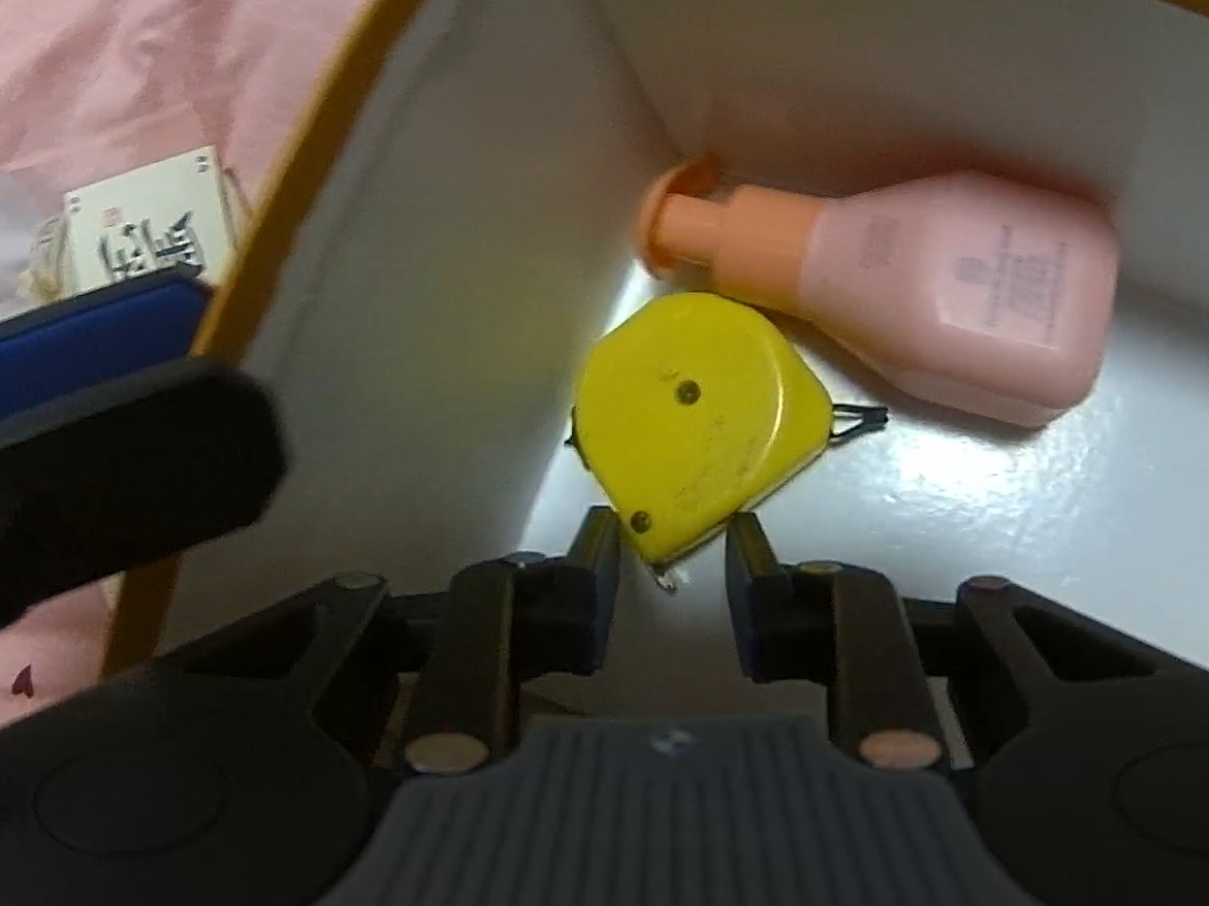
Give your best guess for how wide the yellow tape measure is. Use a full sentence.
Edge to edge, the yellow tape measure spans 0.052 meters.

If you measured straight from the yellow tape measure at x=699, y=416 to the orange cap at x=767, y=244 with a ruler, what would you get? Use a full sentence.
A straight line from the yellow tape measure to the orange cap would be 0.039 meters long.

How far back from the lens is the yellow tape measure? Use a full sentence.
From the viewpoint of this photo, the yellow tape measure is 0.166 meters away.

